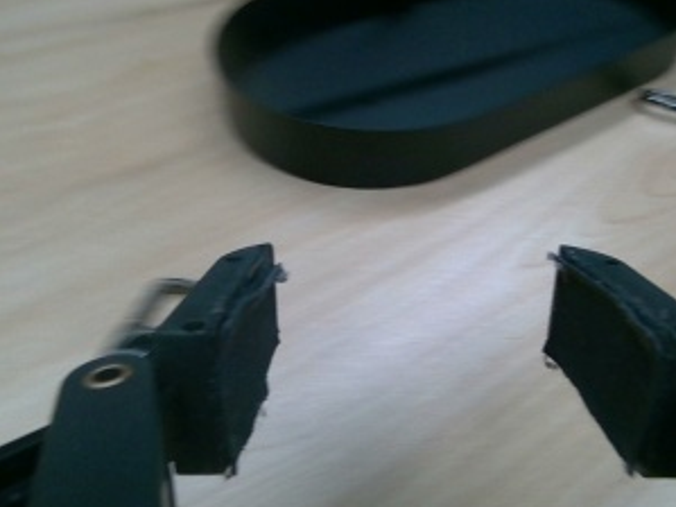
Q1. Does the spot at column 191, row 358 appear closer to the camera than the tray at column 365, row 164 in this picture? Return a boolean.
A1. True

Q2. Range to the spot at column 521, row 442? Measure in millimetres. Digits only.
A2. 142

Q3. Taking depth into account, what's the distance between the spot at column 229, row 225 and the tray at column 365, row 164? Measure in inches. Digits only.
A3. 2.4

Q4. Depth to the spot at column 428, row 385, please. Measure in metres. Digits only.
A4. 0.155

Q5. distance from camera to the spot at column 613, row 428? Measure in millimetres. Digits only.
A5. 77

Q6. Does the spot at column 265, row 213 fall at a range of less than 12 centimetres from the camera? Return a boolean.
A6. False

